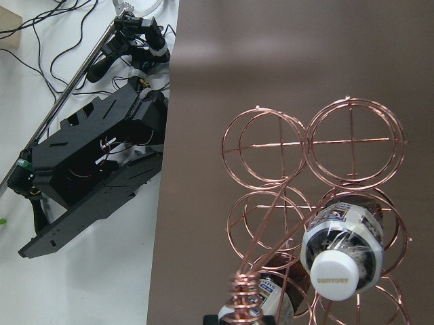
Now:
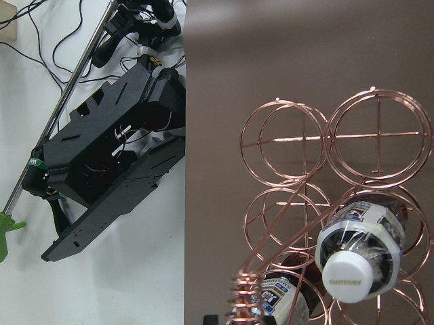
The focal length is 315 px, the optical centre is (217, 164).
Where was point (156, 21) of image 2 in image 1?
[149, 48]
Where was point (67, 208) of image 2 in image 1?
[47, 209]
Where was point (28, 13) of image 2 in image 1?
[33, 25]
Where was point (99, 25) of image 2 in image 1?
[97, 45]
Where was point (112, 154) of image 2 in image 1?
[96, 162]
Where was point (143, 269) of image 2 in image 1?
[113, 272]
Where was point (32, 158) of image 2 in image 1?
[19, 159]
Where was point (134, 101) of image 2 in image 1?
[120, 117]
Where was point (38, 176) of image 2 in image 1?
[23, 176]
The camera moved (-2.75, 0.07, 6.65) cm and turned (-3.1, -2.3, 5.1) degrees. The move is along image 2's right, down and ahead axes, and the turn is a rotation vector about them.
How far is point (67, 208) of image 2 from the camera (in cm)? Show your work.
In image 1: (47, 209)
Lens distortion: small
Without the rotation = (47, 209) rotated by (3.1, 2.3, -5.1) degrees = (68, 205)
Disparity in y = 205 − 208 = -3 px, too small to triangulate
Depth ≈ 77.3 cm
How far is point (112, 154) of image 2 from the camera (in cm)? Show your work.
In image 1: (96, 162)
Lens distortion: small
Without the rotation = (96, 162) rotated by (3.1, 2.3, -5.1) degrees = (110, 155)
Disparity in x = 110 − 112 = -2 px, too small to triangulate
Depth ≈ 65.6 cm
